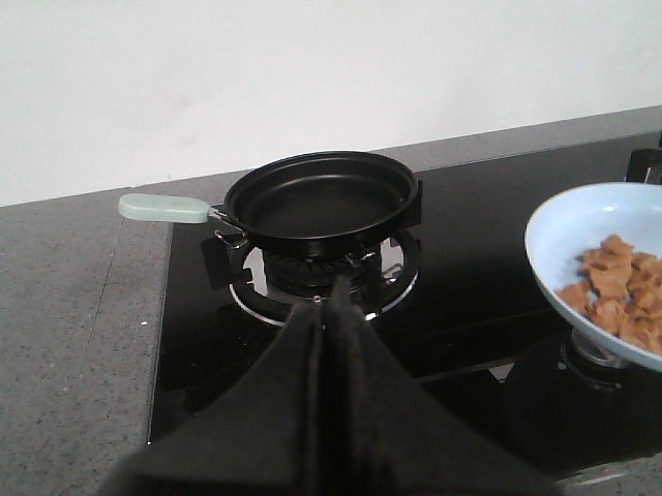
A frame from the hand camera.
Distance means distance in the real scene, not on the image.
Q: How much is the distance from point (x=65, y=136) to point (x=331, y=75)? Tell me briefly.
A: ~34.5 centimeters
Q: i need the depth for point (x=65, y=136)
Tell me briefly.
A: 64.0 centimeters from the camera.
Q: Estimate the camera's range to point (x=442, y=436). Tell me briefly.
A: 6.6 centimeters.
Q: Calculate the distance from point (x=152, y=104) to point (x=114, y=100). Tell me briefly.
A: Around 4.4 centimeters, point to point.
